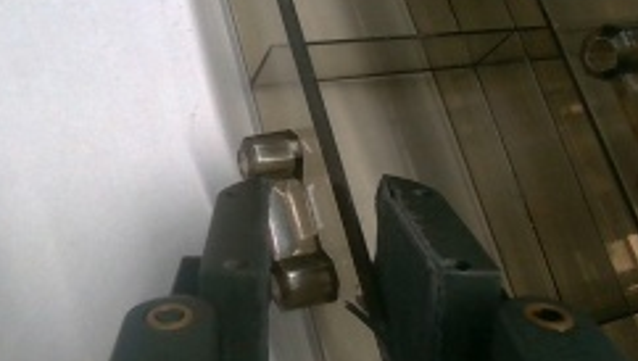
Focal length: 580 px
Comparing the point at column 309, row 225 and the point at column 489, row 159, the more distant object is the point at column 489, row 159.
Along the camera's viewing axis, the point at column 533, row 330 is 2.7 in out.
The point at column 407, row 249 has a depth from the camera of 3.3 in.
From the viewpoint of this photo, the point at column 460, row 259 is 3.0 in away.
